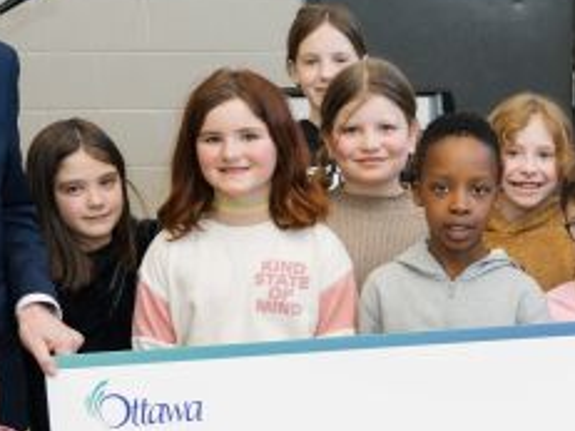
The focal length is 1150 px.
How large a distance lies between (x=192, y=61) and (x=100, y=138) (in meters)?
2.48

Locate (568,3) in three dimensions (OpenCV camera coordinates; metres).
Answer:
(1.14, -0.86, 4.63)

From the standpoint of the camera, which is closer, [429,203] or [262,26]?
[429,203]

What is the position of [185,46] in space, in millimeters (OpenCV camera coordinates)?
(-395, -677, 4870)

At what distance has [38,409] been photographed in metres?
2.38

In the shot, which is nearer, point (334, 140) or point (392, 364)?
point (392, 364)

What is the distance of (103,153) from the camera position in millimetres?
2408

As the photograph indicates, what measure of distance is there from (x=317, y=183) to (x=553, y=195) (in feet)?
1.77

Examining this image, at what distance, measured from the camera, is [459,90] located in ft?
15.7

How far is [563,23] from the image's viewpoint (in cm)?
465

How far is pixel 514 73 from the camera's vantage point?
4.71 m

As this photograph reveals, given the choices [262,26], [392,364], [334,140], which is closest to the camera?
[392,364]

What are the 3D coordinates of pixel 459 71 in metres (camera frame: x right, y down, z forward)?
(0.71, -0.60, 4.77)

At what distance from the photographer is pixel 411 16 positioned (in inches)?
188

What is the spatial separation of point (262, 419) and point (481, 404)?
1.18ft

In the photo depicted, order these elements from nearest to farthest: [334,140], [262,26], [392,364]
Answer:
[392,364], [334,140], [262,26]

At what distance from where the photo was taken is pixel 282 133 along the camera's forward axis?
220 centimetres

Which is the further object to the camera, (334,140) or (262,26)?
(262,26)

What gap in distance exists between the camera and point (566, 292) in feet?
6.96

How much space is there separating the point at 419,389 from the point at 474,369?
96mm

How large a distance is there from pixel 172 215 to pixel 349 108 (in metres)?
0.41

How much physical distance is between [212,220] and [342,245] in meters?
0.25

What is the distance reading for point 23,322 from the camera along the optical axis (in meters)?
2.08
